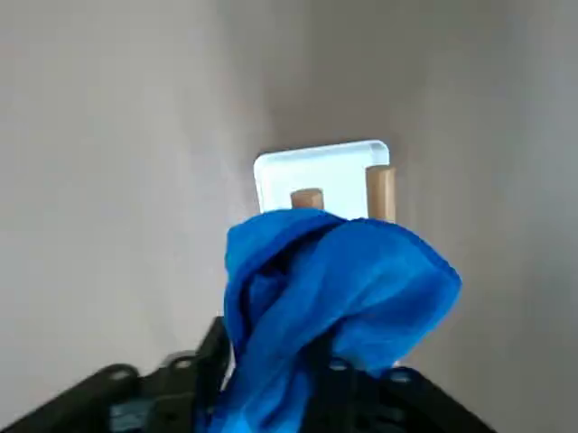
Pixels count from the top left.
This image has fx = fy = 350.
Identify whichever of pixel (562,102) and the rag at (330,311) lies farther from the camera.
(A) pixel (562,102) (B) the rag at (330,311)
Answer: A
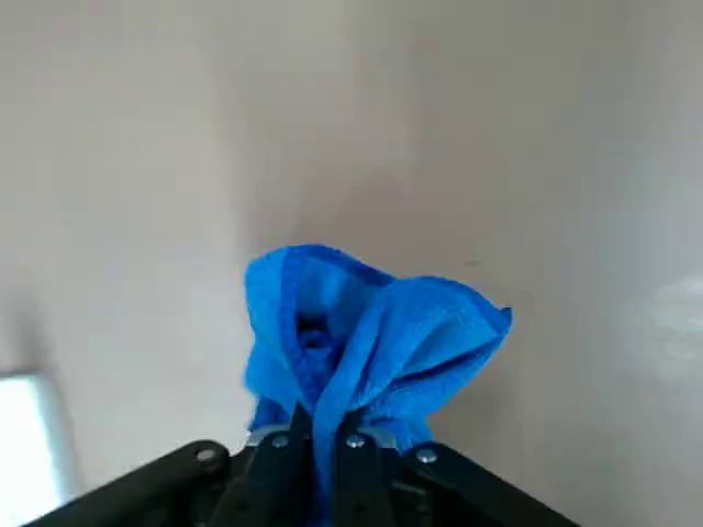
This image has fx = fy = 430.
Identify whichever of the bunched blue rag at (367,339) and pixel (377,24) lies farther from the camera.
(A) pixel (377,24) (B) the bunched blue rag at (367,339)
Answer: A
